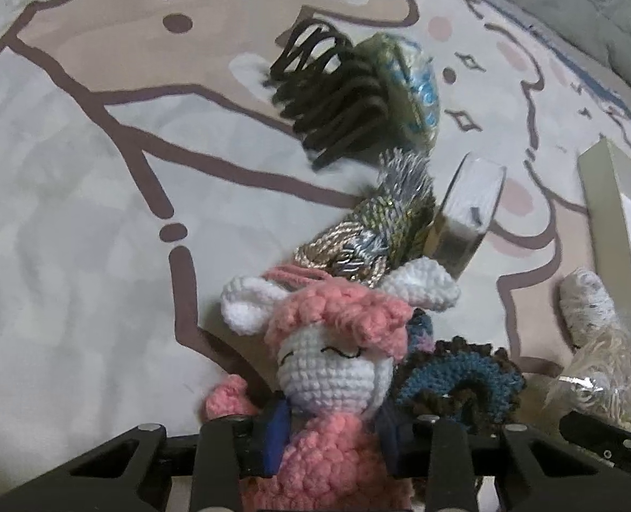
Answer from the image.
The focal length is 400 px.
[INFO] viewer distance to pixel (118, 285): 0.180 m
[INFO] estimated 3D distance, pixel (316, 9) to pixel (118, 285): 0.290 m
[INFO] estimated 3D distance, pixel (215, 221) to pixel (497, 68): 0.353 m
